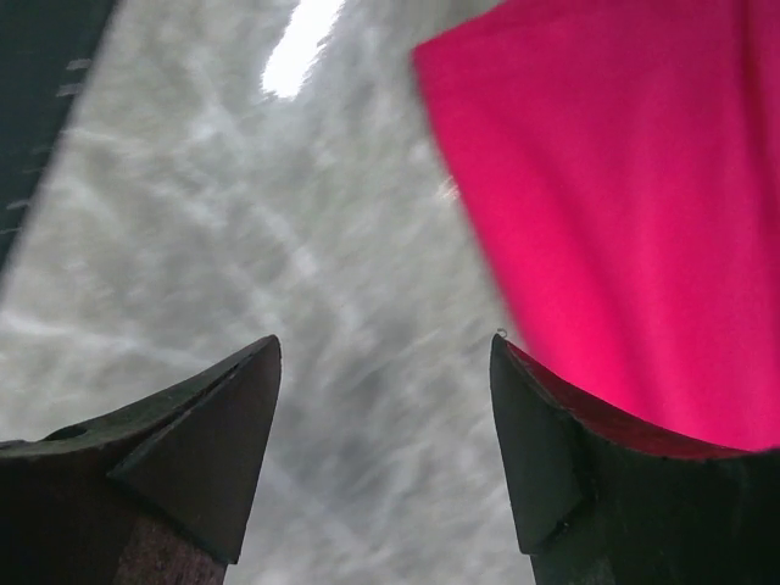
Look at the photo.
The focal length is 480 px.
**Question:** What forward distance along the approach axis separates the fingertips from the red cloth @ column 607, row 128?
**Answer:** 10.6 cm

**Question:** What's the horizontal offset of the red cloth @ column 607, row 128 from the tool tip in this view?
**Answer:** right 9.5 cm

